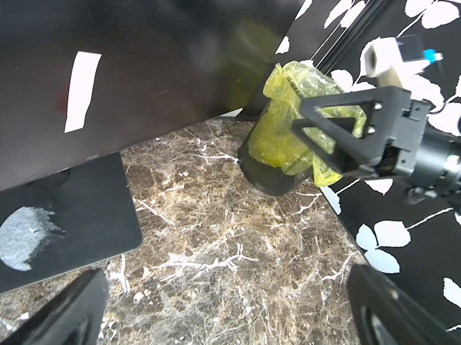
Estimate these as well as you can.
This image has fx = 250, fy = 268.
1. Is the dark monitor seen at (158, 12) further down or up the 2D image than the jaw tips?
up
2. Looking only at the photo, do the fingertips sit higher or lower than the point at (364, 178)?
lower
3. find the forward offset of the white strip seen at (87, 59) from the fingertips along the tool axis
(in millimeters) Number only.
152
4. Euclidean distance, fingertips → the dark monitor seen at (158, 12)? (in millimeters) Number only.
210
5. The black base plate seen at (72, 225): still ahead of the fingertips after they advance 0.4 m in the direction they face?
no
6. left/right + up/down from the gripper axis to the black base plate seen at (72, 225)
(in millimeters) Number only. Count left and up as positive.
[+242, -207]
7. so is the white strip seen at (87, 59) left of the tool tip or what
yes
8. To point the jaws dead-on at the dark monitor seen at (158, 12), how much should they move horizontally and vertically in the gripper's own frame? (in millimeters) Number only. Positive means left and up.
[+58, +84]
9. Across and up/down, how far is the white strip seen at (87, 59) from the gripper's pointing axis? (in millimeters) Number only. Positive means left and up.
[+114, +51]
